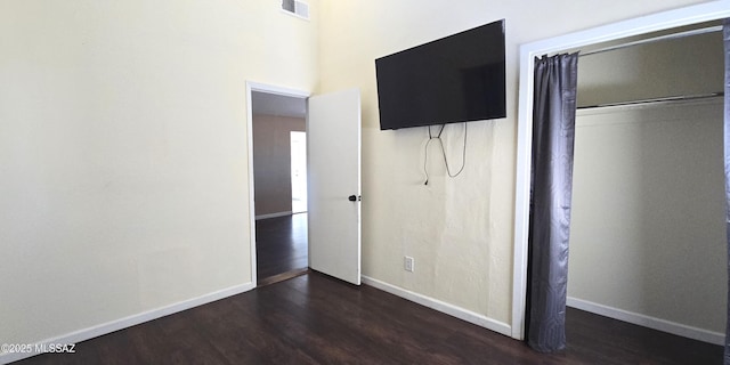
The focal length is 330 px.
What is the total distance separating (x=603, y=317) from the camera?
2602 mm

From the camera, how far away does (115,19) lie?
7.77 ft

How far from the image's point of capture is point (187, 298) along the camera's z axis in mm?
2803

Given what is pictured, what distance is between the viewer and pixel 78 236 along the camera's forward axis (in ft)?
7.51

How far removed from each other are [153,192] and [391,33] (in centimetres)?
244

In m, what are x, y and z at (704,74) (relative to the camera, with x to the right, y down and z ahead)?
(2.25, -0.72, 2.16)

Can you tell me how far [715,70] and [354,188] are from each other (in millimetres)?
2757

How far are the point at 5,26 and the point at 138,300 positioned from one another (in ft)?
6.58

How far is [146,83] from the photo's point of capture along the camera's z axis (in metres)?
2.51

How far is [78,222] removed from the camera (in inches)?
89.9

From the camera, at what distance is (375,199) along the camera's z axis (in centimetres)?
325

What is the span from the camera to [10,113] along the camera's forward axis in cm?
202

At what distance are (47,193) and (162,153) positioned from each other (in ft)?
2.39

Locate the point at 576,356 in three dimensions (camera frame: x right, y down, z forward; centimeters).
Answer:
(137, 113, 211)

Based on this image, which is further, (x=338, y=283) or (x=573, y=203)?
(x=338, y=283)

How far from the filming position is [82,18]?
224 centimetres

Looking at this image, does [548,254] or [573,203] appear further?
[573,203]

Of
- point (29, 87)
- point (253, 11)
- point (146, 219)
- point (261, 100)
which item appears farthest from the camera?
point (261, 100)

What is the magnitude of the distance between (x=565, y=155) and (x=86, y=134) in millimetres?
3238

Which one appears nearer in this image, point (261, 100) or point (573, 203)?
point (573, 203)

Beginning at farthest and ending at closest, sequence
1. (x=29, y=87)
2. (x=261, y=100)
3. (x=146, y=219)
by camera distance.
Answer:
(x=261, y=100) > (x=146, y=219) > (x=29, y=87)

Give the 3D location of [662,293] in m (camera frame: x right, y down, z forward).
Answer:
(2.19, 0.82, 2.39)

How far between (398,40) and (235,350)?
2783 millimetres
